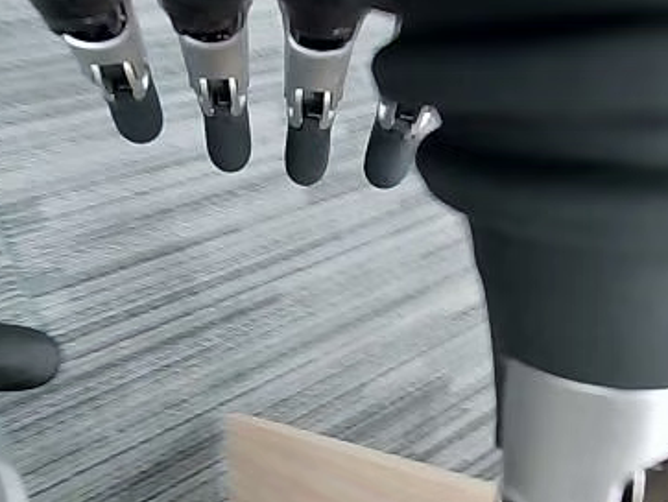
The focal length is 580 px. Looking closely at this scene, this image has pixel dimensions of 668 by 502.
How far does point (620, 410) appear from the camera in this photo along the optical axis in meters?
0.07

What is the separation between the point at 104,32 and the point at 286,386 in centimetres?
58.1

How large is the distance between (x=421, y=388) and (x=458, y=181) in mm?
741

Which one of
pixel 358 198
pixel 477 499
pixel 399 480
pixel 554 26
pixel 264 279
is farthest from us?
pixel 358 198

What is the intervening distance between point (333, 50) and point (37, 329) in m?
0.51

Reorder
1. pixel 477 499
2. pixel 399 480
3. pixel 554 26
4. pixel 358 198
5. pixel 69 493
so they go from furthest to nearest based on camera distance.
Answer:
pixel 358 198
pixel 69 493
pixel 399 480
pixel 477 499
pixel 554 26

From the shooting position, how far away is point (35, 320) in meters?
0.54

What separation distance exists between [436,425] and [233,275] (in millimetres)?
353

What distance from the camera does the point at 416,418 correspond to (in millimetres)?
766

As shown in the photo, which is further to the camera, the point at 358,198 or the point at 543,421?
the point at 358,198

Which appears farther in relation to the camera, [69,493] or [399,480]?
[69,493]

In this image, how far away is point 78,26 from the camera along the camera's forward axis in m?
0.12

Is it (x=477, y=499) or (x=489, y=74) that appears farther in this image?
(x=477, y=499)

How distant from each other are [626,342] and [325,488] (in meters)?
0.37

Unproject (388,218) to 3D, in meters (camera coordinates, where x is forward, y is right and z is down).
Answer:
(0.792, 0.070, -0.041)

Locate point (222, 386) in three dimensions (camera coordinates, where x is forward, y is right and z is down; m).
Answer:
(0.629, -0.127, 0.154)

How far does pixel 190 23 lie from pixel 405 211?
0.69 m

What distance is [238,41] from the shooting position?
0.14m

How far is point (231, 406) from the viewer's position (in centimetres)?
63.0

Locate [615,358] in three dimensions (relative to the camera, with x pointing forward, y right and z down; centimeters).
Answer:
(6.7, 3.1, 1.2)

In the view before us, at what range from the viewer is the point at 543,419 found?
0.07 m

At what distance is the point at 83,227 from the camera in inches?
22.80

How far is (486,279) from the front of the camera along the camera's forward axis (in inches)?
2.98
